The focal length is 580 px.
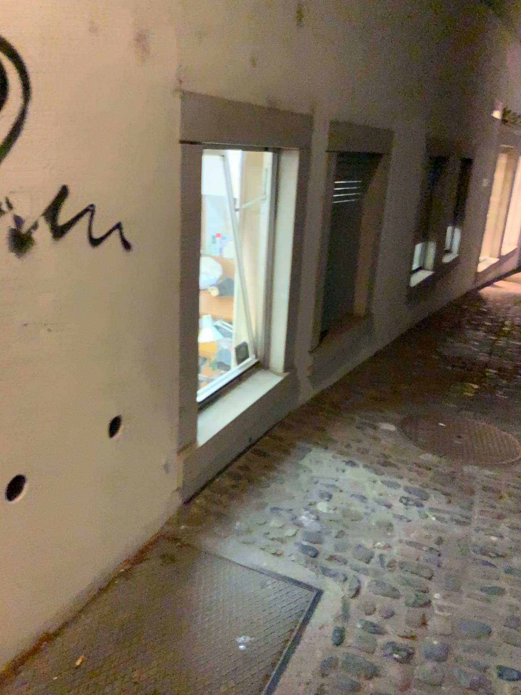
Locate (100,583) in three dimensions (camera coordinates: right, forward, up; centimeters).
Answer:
(-52, 188, -79)

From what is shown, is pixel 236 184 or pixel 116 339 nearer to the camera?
pixel 116 339

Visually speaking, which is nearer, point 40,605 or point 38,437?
point 38,437

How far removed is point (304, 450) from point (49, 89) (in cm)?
213

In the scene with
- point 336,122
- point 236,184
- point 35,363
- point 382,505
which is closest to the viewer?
point 35,363

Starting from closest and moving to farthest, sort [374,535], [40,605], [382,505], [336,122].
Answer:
[40,605]
[374,535]
[382,505]
[336,122]

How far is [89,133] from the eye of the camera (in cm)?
152

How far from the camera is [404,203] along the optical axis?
4.74m

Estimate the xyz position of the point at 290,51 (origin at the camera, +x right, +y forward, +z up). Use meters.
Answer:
(0.14, 2.59, 1.29)

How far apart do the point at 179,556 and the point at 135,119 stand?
4.78ft

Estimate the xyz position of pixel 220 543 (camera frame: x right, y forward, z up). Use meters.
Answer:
(-0.15, 2.16, -0.76)

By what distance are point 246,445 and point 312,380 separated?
2.95 ft

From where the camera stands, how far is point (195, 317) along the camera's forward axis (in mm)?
2256

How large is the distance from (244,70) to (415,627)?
81.3 inches

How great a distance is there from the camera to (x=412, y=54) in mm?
4348

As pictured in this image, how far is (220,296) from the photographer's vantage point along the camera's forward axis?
126 inches

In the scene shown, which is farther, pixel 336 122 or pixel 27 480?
pixel 336 122

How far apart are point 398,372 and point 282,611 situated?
2.84 meters

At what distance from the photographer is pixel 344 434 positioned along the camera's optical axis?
10.7ft

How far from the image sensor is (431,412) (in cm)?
373

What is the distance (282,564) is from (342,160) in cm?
261

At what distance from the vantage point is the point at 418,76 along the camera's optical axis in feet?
15.0

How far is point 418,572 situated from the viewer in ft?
6.93
